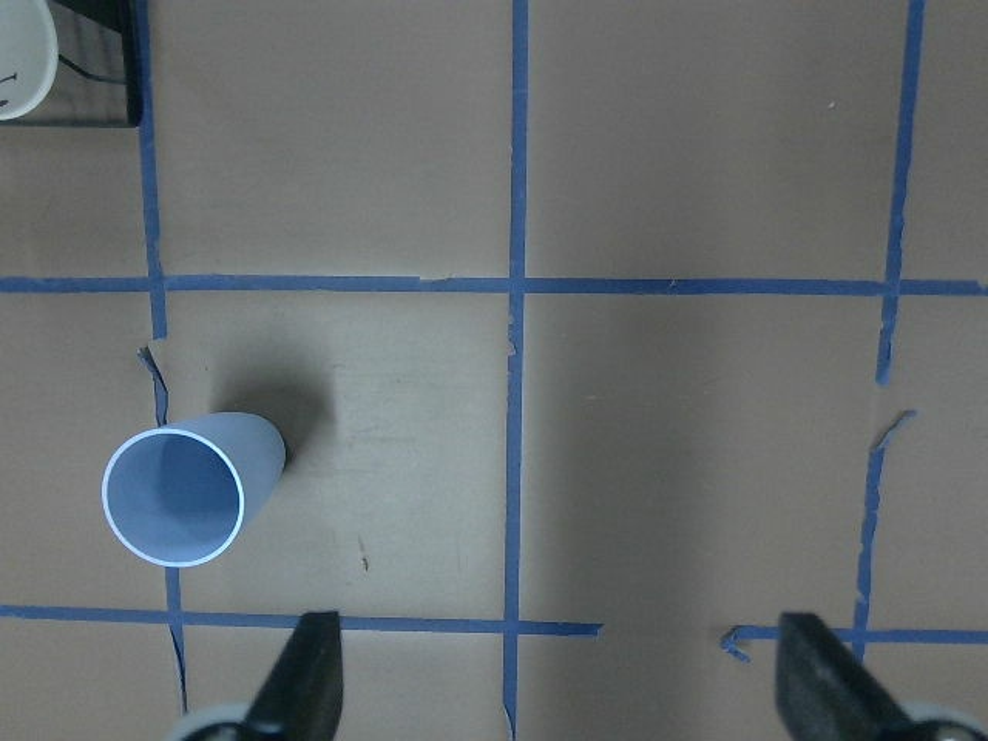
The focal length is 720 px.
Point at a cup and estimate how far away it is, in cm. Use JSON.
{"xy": [187, 482], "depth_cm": 46.2}
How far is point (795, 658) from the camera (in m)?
0.136
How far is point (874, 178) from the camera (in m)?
0.450
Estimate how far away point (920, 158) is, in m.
0.447
